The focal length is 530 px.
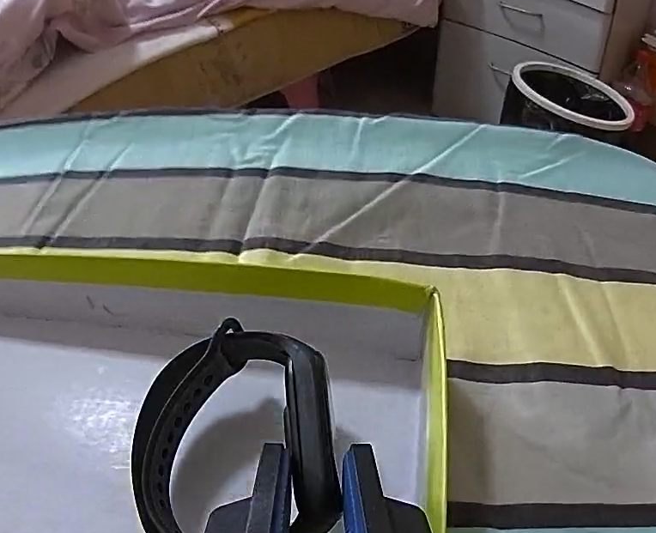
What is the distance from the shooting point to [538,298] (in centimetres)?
19.4

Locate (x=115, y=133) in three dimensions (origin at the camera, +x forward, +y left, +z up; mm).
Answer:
(282, 121, 80)

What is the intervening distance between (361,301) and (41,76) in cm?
70.0

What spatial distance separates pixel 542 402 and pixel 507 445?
21 mm

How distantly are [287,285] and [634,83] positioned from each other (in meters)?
1.215

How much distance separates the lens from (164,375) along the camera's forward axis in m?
0.141

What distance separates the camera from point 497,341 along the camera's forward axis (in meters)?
0.181

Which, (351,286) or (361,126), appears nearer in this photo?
(351,286)

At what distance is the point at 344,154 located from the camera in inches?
10.18

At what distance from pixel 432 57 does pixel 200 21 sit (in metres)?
0.688

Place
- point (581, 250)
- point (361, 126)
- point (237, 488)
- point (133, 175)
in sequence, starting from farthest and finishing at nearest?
point (361, 126) → point (133, 175) → point (581, 250) → point (237, 488)

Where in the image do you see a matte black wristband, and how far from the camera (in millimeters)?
(179, 406), 138 millimeters

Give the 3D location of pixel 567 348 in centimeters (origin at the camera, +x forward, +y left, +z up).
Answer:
(17.7, -8.8, -2.8)

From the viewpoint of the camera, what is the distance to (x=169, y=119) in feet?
0.947

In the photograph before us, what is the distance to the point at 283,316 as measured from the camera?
0.167 meters

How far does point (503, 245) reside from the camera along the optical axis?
0.705 feet

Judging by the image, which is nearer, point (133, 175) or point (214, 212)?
point (214, 212)

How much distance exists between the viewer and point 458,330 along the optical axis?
0.606ft
